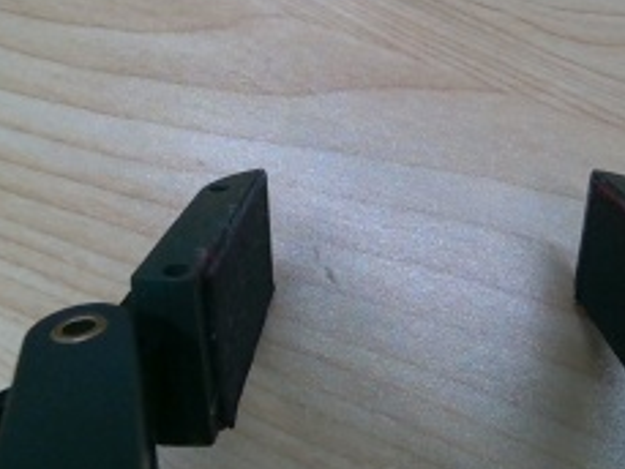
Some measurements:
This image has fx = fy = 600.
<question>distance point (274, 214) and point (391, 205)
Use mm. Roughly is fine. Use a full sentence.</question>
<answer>The 3D distance between point (274, 214) and point (391, 205) comes to 23 mm.</answer>
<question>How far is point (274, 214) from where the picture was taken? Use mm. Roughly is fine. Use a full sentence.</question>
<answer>The camera depth at point (274, 214) is 118 mm.</answer>
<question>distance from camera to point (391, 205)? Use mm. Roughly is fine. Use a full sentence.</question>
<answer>Point (391, 205) appears at a camera distance of 116 mm.</answer>
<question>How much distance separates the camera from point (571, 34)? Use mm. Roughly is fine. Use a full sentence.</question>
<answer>The photo places point (571, 34) at a depth of 131 mm.</answer>
